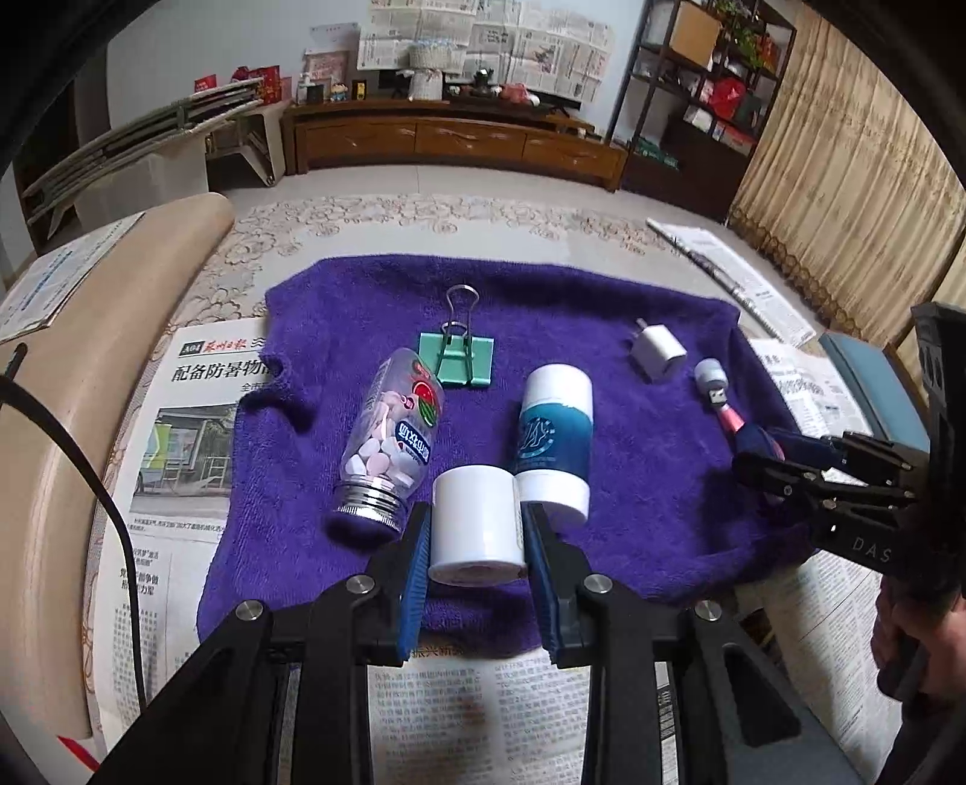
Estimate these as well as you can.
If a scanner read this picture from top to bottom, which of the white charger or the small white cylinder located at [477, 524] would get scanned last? the small white cylinder
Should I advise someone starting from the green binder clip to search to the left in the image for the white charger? no
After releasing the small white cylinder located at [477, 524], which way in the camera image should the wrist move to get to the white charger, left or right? right
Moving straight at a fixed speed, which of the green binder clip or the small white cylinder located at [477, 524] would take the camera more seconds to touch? the green binder clip
